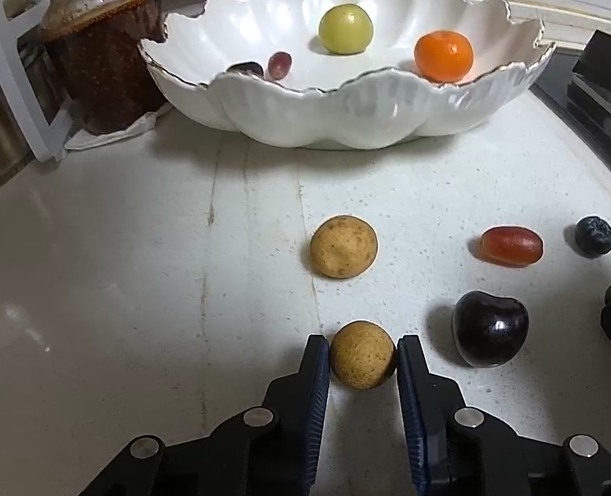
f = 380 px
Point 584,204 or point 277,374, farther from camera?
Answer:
point 584,204
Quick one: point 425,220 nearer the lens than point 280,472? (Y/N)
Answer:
N.
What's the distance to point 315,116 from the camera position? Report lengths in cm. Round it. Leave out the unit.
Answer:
16
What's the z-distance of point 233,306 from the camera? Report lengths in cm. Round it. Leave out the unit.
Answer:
16
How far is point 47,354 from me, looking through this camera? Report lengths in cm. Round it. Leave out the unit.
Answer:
15
